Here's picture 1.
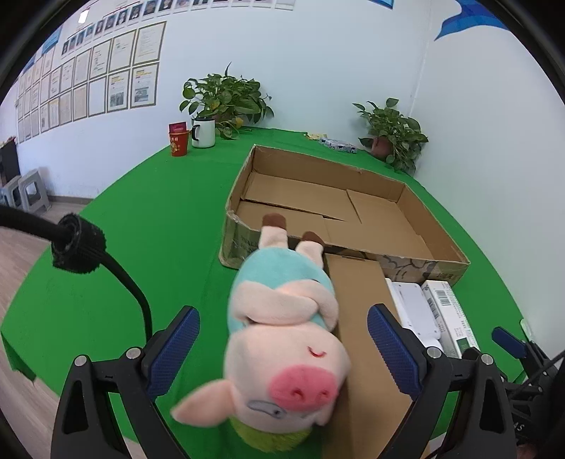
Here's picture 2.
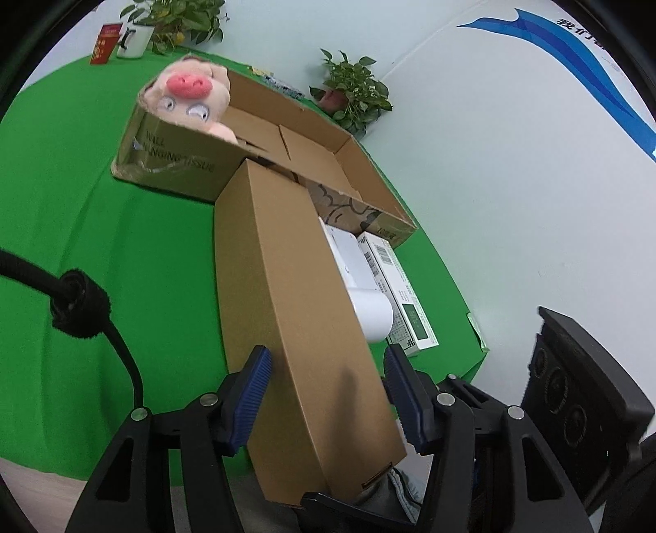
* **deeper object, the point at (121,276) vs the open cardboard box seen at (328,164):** open cardboard box seen at (328,164)
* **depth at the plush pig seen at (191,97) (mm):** 158
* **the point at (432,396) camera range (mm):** 78
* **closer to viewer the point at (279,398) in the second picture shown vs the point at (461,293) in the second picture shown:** point at (279,398) in the second picture shown
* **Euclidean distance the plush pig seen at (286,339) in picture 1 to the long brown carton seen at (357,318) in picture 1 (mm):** 98
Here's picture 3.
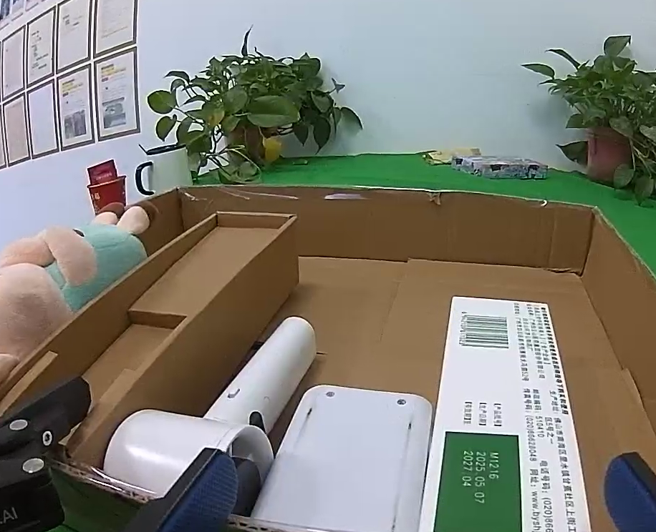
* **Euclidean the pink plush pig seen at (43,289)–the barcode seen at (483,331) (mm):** 264
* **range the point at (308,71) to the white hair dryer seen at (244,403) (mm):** 1122
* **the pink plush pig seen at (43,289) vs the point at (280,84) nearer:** pink plush pig seen at (43,289)
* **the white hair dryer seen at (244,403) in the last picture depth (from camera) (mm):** 197
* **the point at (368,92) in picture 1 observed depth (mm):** 1020
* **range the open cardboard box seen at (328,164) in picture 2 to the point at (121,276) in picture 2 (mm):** 495
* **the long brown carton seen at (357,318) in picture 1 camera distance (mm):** 200
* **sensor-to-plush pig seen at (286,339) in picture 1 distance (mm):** 135
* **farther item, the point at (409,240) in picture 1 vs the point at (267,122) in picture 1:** point at (267,122) in picture 1
